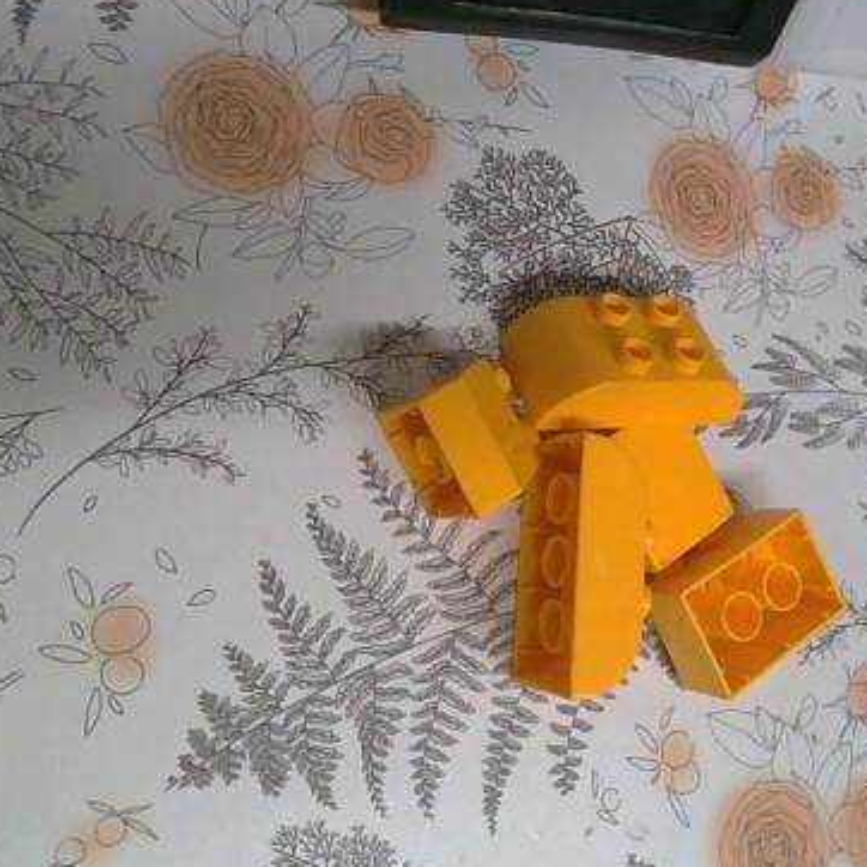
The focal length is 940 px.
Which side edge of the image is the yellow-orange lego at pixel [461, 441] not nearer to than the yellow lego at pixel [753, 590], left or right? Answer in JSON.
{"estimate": "right"}
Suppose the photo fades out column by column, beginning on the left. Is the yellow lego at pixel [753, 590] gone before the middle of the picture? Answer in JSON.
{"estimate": "no"}
